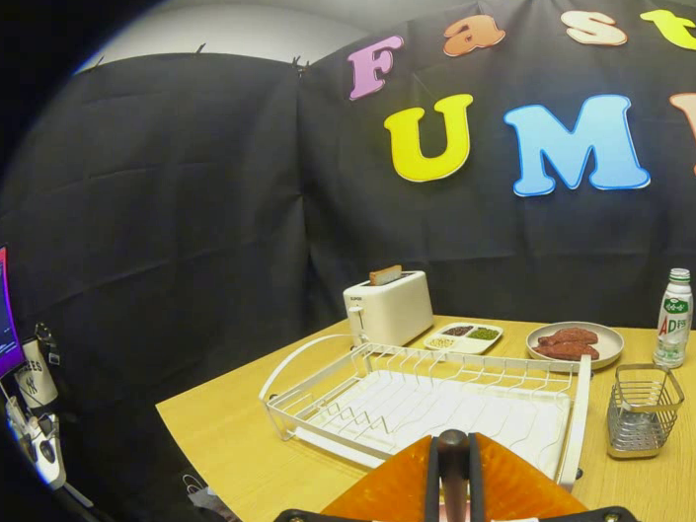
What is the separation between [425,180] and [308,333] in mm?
801

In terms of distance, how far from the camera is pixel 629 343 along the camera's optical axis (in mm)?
438

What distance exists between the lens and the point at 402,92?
98.7 centimetres

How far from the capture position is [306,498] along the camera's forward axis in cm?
27.5

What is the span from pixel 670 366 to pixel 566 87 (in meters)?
0.843

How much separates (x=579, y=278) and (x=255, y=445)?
803 mm

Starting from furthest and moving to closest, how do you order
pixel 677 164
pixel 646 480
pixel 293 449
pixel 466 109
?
pixel 466 109 → pixel 677 164 → pixel 293 449 → pixel 646 480

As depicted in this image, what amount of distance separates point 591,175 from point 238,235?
3.673ft

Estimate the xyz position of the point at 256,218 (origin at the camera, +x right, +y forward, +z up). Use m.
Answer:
(-0.350, 1.173, 0.186)

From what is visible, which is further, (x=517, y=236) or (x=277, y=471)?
(x=517, y=236)

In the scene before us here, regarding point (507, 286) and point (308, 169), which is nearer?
point (507, 286)

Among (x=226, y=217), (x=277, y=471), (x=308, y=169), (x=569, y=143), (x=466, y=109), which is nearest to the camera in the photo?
(x=277, y=471)

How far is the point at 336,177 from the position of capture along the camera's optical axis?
1153mm

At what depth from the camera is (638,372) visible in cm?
33.1

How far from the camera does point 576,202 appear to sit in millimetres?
640

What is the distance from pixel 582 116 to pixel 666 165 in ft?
0.861

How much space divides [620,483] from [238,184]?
131.5 centimetres

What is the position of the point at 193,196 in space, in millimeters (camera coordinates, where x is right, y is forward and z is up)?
(-571, 1041, 274)

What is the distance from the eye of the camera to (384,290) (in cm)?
68.0

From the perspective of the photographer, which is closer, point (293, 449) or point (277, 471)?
point (277, 471)

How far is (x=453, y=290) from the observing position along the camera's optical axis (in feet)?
2.949

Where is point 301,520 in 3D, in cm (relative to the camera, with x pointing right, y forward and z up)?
(-2.1, 6.0, -7.6)

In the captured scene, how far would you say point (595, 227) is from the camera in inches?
23.81
